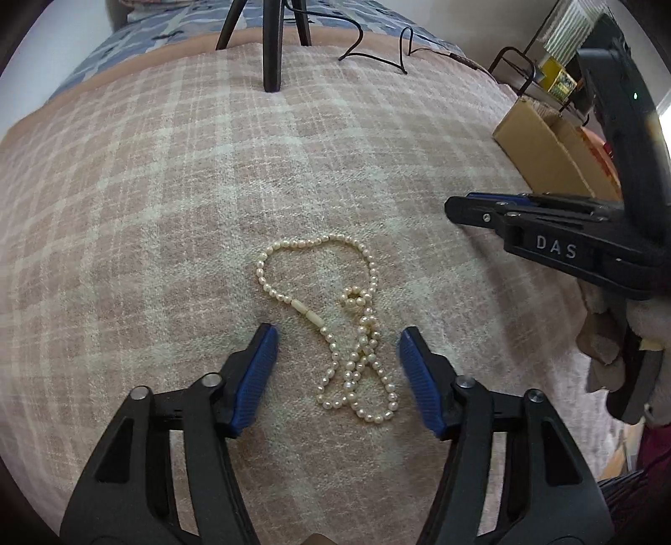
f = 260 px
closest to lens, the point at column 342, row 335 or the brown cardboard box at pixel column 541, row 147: point at column 342, row 335
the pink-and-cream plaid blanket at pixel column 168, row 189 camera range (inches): 5.1
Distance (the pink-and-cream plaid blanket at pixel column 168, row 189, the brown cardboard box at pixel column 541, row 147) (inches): 12.4
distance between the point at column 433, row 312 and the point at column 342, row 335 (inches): 2.1
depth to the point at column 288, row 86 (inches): 7.5
